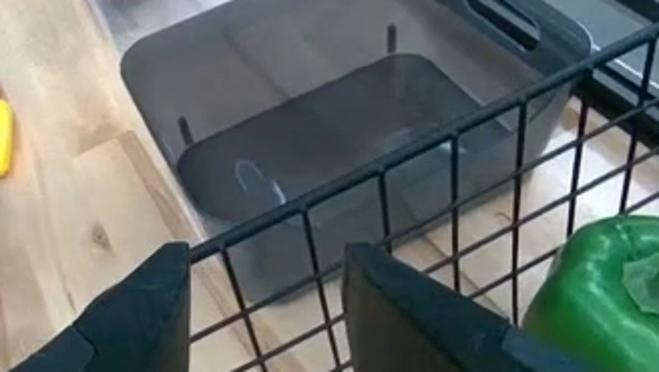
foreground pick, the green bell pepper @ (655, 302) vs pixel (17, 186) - the green bell pepper @ (655, 302)
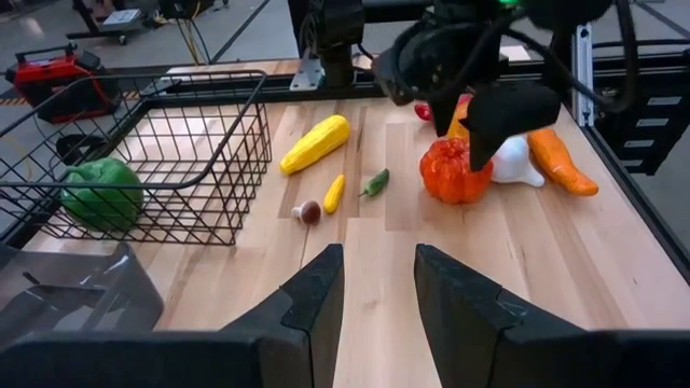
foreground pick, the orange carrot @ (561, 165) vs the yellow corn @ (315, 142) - the orange carrot
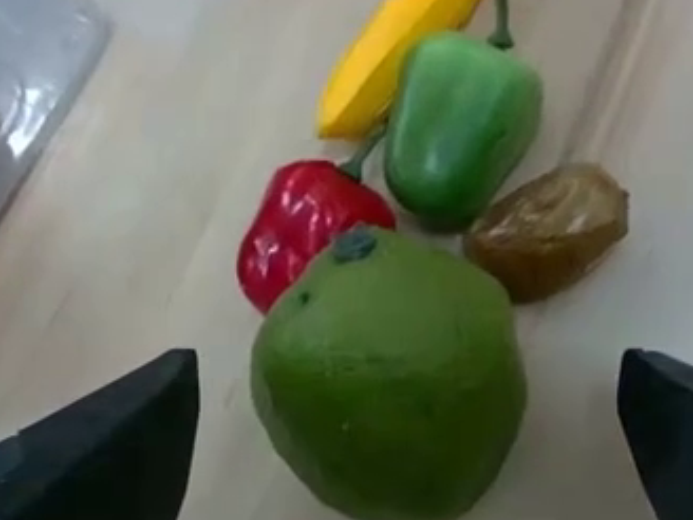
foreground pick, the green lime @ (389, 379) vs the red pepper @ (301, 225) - the green lime
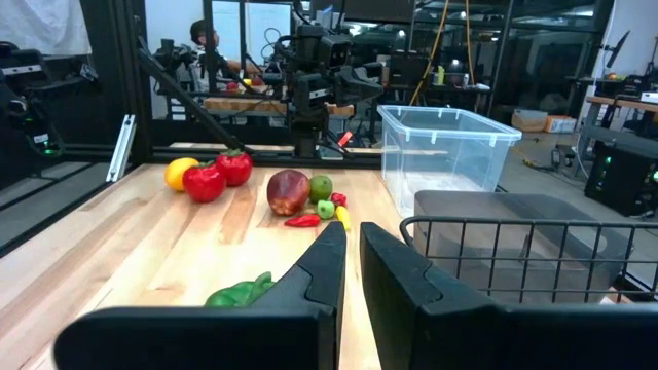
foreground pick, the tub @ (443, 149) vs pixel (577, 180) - the tub @ (443, 149)
